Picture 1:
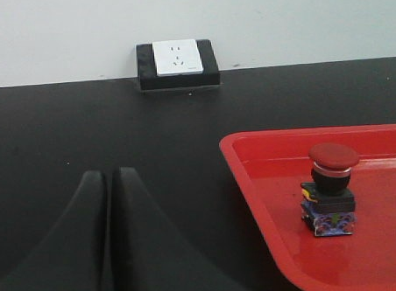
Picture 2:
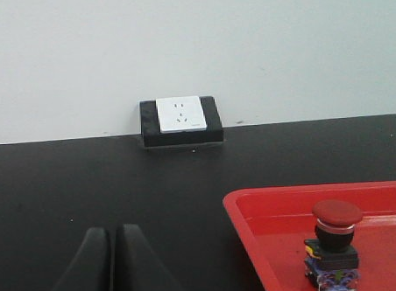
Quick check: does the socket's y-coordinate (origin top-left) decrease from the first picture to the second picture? no
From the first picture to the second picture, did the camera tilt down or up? up
